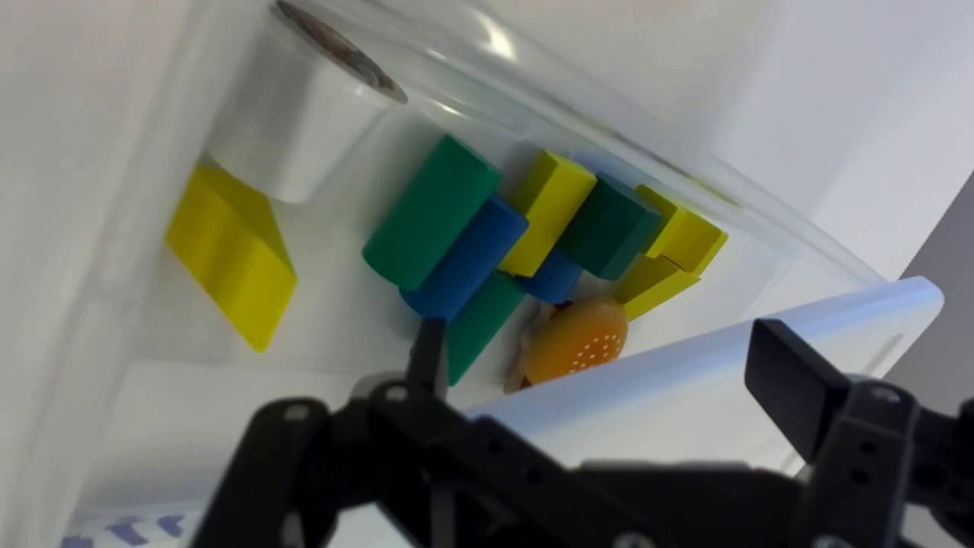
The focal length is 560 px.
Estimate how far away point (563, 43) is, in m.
0.24
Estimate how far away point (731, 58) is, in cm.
29.0
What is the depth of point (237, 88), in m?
0.17
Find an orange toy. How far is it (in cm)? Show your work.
Pixel: (580, 339)
Edges: (521, 354), (627, 321)
Apparent span = sqrt((627 - 521)**2 + (354 - 321)**2) = 111 px
Actual span ~ 6.6 cm
Distance = focal length * actual span / apparent span = 560 * 6.6 / 111 = 33.3 cm
